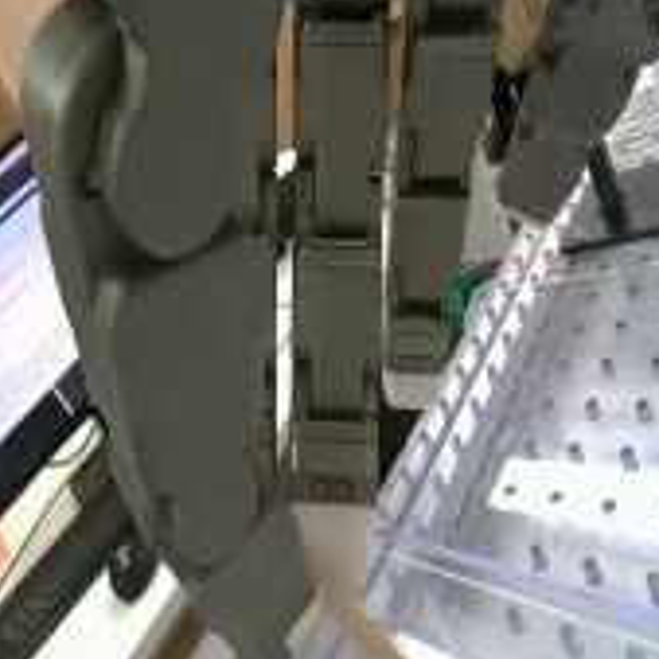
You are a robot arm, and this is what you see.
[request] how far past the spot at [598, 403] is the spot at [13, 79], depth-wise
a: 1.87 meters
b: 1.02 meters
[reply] a: 1.87 meters
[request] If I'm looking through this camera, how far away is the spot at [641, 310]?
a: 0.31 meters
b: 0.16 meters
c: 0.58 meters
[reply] a: 0.31 meters
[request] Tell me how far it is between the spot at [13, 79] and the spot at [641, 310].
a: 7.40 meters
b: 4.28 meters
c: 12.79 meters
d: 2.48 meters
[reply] d: 2.48 meters
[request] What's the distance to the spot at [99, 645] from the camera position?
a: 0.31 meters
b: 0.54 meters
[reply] b: 0.54 meters
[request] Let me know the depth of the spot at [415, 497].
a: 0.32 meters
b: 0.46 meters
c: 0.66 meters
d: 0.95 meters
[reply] a: 0.32 meters
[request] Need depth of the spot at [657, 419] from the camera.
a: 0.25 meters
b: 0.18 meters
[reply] a: 0.25 meters
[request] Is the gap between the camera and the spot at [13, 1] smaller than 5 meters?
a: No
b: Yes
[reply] b: Yes
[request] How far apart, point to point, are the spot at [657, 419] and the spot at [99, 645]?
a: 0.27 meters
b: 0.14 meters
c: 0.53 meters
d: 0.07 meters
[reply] c: 0.53 meters
